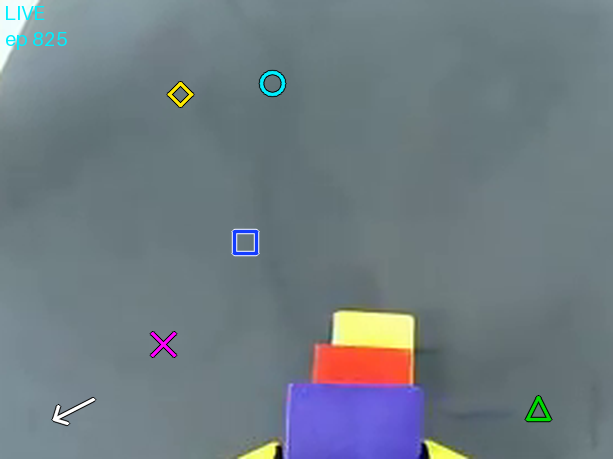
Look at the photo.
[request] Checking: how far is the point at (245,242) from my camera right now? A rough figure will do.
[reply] About 29 cm.
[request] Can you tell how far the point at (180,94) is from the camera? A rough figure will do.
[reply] About 33 cm.
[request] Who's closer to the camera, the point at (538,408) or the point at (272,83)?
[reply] The point at (538,408).
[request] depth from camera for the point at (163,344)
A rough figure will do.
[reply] About 27 cm.
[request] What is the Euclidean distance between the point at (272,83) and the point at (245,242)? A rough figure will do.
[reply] About 12 cm.
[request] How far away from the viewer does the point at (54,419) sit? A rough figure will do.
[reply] About 25 cm.
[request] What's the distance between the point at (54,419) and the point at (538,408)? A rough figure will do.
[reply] About 30 cm.
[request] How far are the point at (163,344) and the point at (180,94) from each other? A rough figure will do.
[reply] About 18 cm.
